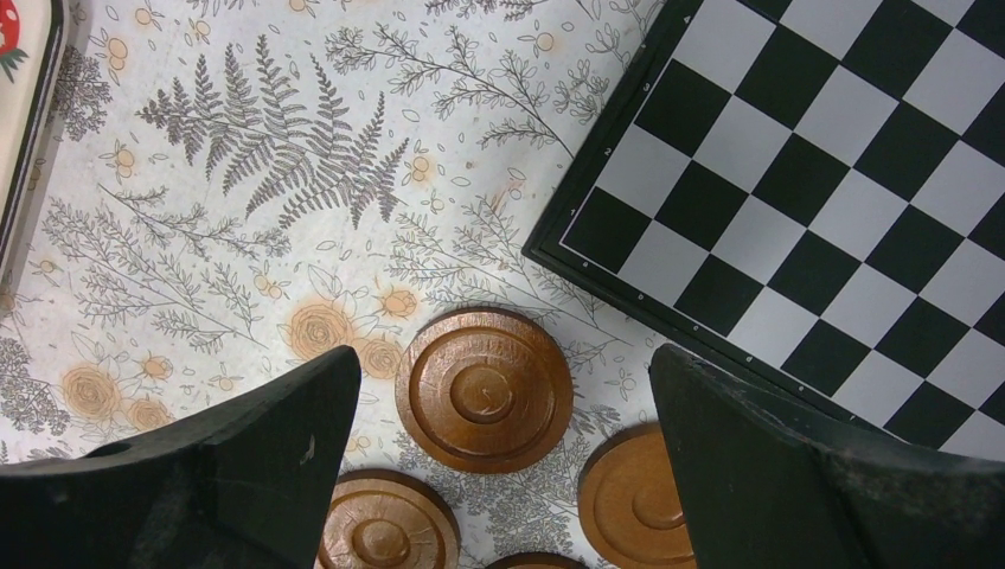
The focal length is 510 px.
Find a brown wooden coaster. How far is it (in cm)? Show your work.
Position in the image: (482, 388)
Edges: (396, 391), (571, 391)
Size in the image = 571 − 396 = 175 px
Real size ≈ 10.8 cm
Distance from the camera = focal length × real size / size in the image = 510 × 10.8 / 175 = 31.5 cm
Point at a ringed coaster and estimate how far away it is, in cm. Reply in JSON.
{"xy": [392, 530], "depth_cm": 34.8}
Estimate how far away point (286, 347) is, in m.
0.327
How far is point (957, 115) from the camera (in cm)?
24.7
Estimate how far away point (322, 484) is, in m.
0.119
